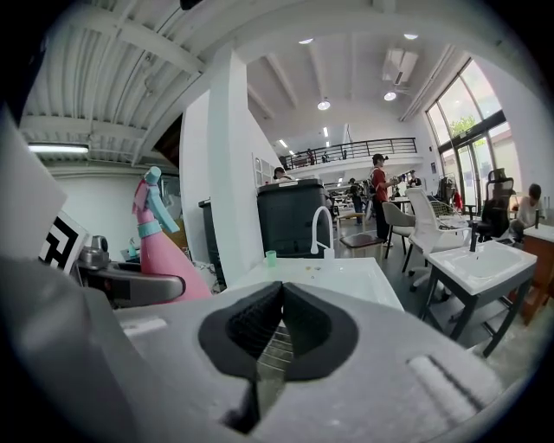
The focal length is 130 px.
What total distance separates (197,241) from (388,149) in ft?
25.15

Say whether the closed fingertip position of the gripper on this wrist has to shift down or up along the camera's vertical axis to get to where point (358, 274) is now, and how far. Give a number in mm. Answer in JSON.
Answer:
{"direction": "down", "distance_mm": 219}

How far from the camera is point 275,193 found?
957mm

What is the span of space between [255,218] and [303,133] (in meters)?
6.39

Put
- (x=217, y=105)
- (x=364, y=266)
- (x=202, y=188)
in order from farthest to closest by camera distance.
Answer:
1. (x=202, y=188)
2. (x=217, y=105)
3. (x=364, y=266)

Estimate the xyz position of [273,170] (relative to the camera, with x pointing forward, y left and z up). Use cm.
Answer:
(300.9, 13.9, 116.5)

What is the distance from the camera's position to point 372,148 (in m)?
4.85

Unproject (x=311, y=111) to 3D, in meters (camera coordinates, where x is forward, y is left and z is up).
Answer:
(4.964, -1.494, 4.989)

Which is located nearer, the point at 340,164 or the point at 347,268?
the point at 347,268

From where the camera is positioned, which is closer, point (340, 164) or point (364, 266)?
point (364, 266)

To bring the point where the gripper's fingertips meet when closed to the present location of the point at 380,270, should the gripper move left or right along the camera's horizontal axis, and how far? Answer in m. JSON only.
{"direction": "right", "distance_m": 0.513}

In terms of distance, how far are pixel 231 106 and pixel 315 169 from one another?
5.48m

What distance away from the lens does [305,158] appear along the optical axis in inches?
239.22

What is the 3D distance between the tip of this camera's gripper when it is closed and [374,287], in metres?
0.56

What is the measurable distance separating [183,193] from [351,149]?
6.79 m

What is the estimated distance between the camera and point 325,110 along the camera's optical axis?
15.866 ft

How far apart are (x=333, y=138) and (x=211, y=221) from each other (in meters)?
6.91

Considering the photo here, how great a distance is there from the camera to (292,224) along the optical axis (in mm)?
959

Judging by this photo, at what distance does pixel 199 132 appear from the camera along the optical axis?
1432 millimetres

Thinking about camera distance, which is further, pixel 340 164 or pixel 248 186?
pixel 340 164

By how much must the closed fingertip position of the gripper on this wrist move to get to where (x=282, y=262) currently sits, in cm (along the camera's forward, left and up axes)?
(72.9, -3.1, -23.7)

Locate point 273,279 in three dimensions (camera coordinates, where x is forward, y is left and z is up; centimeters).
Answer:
(65.5, 2.6, -32.0)

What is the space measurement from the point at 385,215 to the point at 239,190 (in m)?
1.69

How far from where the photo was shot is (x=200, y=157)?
1.48m

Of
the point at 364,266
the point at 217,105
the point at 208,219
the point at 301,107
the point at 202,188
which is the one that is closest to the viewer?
the point at 364,266

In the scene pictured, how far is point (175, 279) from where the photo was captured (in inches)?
4.48

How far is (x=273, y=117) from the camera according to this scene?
5.48 meters
